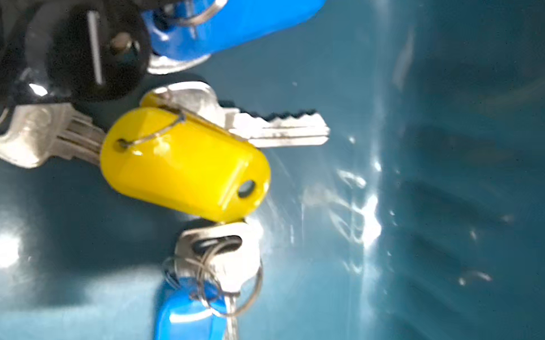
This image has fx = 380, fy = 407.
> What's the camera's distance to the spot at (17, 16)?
Maybe 6.3 cm.
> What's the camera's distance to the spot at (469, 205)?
Maybe 11.0 cm.
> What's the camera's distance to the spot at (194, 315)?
Maybe 11.2 cm.
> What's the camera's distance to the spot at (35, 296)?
Maybe 9.4 cm.
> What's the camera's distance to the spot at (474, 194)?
Maybe 10.8 cm.
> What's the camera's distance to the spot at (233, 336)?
Maybe 12.5 cm.
